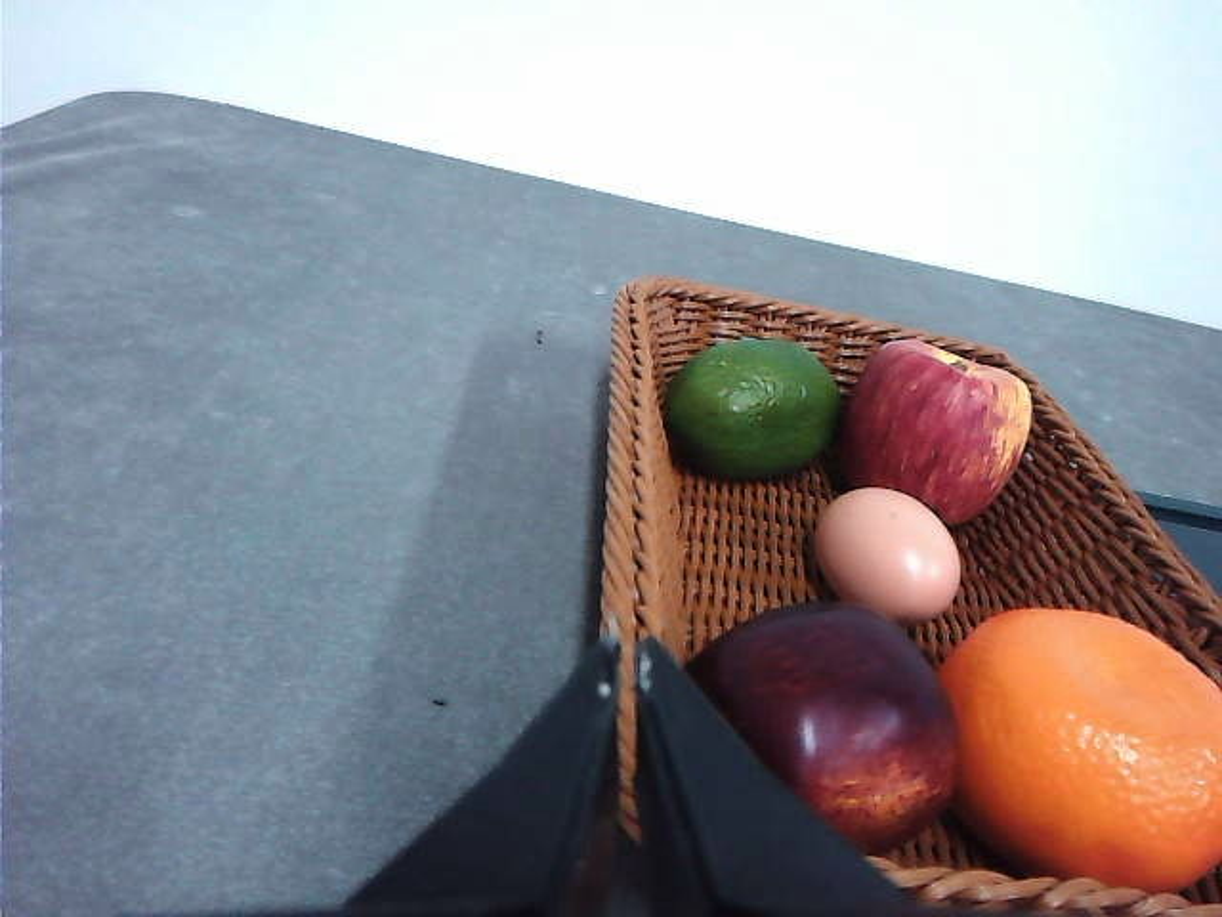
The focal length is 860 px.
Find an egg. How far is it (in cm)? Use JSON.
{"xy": [888, 553], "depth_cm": 28.5}
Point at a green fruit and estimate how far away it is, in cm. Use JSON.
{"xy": [753, 407], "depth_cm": 33.6}
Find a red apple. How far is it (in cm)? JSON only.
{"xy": [936, 428], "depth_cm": 33.2}
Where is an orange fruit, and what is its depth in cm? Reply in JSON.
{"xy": [1085, 746], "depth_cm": 20.6}
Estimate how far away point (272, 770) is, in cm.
22.5
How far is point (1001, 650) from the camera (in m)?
0.23
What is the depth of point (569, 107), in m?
0.67
